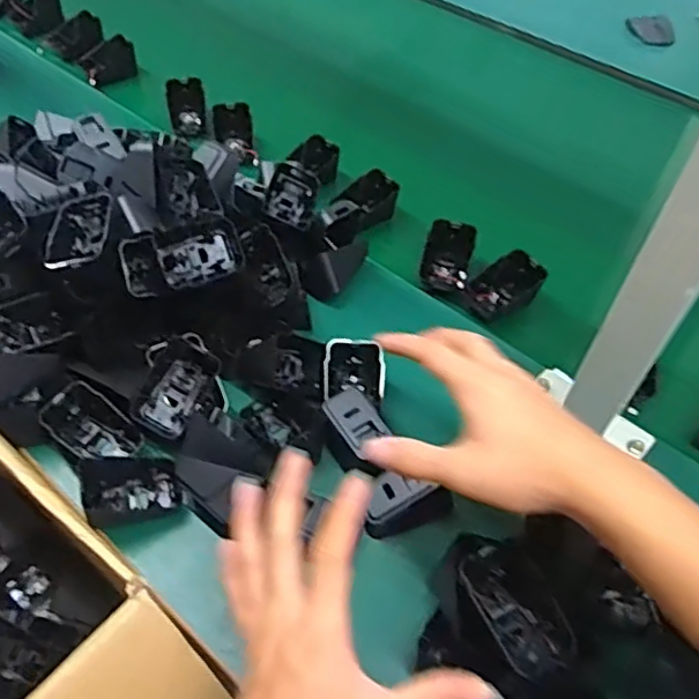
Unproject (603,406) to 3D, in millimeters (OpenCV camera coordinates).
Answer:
(184, 42, 489)

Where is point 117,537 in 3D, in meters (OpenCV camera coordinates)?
(-0.168, 0.137, 0.468)

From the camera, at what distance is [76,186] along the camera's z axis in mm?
573

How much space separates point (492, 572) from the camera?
0.39 m

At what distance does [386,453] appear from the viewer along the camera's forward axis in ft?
1.26

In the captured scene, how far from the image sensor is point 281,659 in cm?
33.2

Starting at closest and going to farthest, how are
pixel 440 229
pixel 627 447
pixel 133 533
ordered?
pixel 133 533 < pixel 627 447 < pixel 440 229

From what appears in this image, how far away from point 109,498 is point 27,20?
32.67 inches

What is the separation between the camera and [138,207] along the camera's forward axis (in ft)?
1.81

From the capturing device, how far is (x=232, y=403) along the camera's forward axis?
53.1 cm

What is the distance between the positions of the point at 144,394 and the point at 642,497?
1.158 ft

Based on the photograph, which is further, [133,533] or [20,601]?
[20,601]

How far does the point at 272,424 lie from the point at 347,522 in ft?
0.63

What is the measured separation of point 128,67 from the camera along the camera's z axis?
891mm

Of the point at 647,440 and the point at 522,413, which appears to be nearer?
the point at 522,413

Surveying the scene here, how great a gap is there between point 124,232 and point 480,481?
344 mm

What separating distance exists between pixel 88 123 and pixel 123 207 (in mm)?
158

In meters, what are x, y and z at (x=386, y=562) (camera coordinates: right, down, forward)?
(0.026, 0.151, 0.464)

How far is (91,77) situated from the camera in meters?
0.86

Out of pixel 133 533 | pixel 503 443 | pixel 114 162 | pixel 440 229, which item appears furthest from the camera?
pixel 440 229

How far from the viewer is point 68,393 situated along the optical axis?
50.1cm

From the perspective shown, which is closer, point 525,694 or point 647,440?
point 525,694
